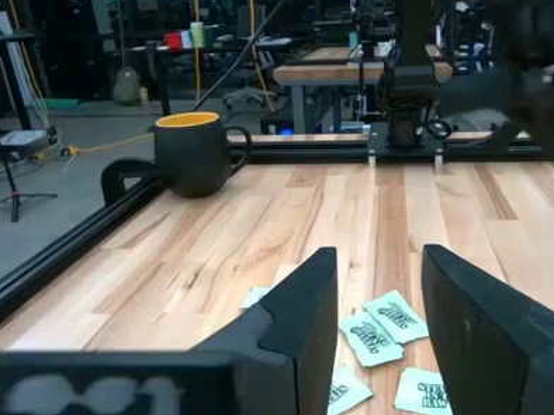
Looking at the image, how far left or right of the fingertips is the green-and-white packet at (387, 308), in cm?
right: 3 cm
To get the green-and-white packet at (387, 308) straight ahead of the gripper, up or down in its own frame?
down
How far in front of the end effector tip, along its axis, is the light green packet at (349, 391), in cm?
about 14 cm
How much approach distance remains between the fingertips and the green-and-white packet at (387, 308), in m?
about 0.23 m
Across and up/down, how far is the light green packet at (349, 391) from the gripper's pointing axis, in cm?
left: 1 cm and down: 18 cm
